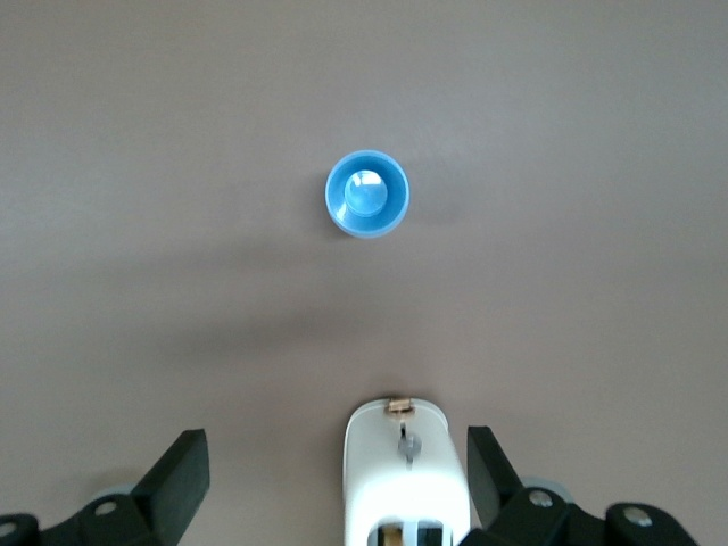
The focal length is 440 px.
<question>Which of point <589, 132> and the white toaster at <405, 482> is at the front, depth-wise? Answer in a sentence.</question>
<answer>The white toaster at <405, 482> is nearer.</answer>
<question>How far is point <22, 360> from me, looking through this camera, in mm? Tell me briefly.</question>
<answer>Roughly 573 millimetres from the viewpoint.</answer>
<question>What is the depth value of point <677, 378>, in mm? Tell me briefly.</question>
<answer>Estimated at 578 millimetres.</answer>
